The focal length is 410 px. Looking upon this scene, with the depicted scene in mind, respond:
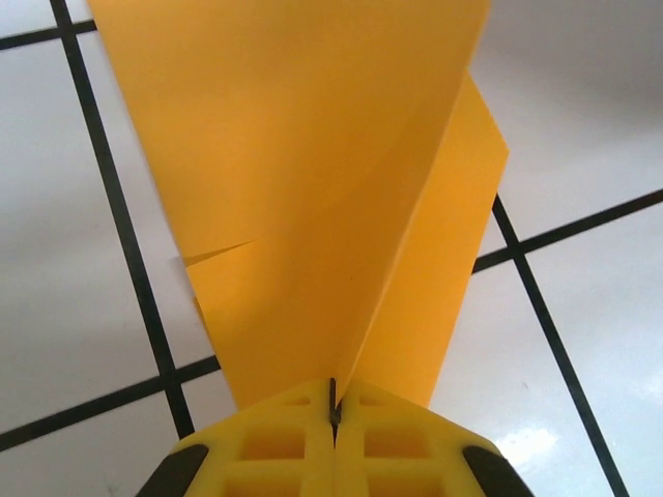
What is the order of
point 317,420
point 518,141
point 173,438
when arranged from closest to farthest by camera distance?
point 317,420
point 173,438
point 518,141

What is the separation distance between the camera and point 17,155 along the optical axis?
0.106 m

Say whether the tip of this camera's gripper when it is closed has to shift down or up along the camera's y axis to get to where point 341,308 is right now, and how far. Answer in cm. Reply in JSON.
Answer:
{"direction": "up", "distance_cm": 1.9}

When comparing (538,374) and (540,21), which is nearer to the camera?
(538,374)

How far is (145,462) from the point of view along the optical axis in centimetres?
9.6

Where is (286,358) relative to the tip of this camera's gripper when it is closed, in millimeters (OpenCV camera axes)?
(-12, -7, 11)

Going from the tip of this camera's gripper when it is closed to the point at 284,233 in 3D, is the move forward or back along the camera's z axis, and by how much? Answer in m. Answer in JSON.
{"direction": "forward", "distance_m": 0.018}

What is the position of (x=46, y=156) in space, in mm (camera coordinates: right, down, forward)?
(-74, -25, 107)

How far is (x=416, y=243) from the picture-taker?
0.376ft

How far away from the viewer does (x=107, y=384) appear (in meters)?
0.098

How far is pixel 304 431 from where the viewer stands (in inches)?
2.75

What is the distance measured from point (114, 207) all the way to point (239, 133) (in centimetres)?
3.9

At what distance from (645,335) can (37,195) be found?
0.565ft

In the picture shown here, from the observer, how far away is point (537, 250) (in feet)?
0.389

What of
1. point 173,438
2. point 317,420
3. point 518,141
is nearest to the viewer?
point 317,420

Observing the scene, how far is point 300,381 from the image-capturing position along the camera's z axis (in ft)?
0.340

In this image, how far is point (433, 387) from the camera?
0.108 metres

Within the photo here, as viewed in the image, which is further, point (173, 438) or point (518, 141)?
point (518, 141)

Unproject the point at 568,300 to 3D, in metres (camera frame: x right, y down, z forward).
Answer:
(0.069, 0.014, 0.117)

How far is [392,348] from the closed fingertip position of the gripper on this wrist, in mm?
23

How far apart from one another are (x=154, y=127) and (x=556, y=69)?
12.6 centimetres

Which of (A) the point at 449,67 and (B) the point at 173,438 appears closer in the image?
(B) the point at 173,438

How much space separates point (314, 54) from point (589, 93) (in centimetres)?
9.0

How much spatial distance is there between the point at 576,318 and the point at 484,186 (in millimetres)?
46

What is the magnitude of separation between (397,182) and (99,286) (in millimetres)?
84

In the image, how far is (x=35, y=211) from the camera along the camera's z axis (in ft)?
0.340

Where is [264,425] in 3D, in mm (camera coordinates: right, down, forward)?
(-11, 30, 71)
